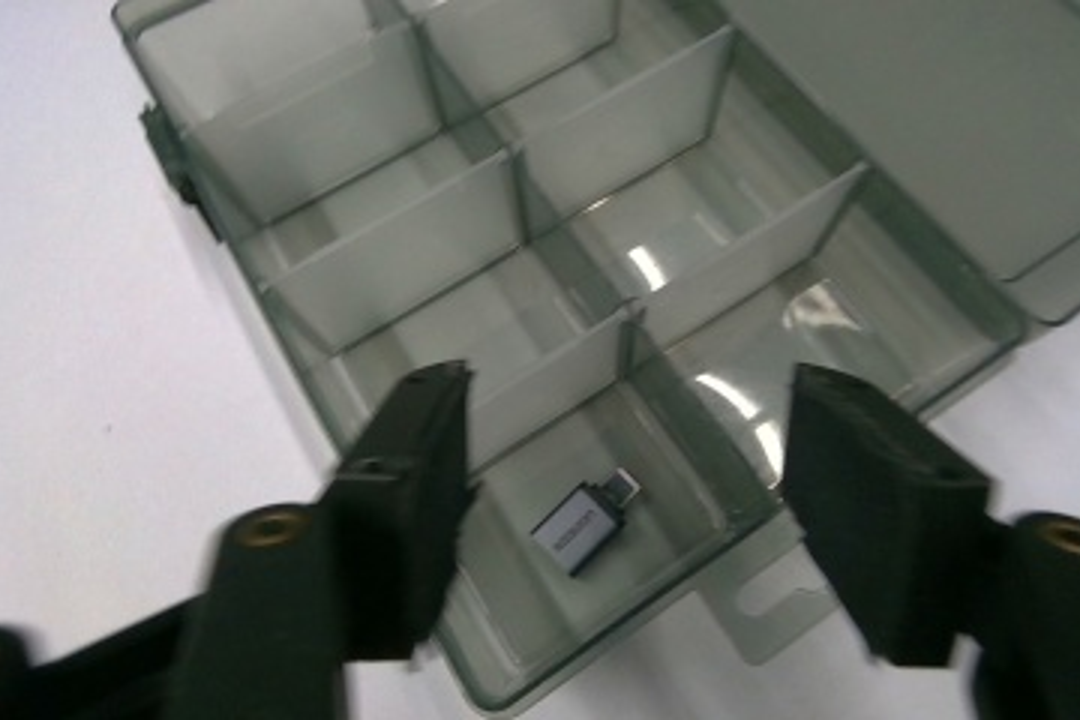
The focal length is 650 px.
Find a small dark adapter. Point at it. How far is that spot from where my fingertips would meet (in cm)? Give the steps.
Where the fingertips would meet: at (614, 397), depth ≈ 11.2 cm
Small dark adapter: at (583, 523), depth ≈ 15.3 cm
Ahead = object depth - fingertip depth = 15.3 - 11.2 = 4.1 cm
Right of the fingertips ≈ -0.4 cm
Down from the fingertips ≈ 3.2 cm
Distance = √(ahead² + right² + down²) = √(4.1² + (-0.4)² + 3.2²) = 5.2 cm
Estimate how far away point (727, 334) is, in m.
0.175
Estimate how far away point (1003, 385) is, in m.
0.169
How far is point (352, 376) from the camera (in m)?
0.176
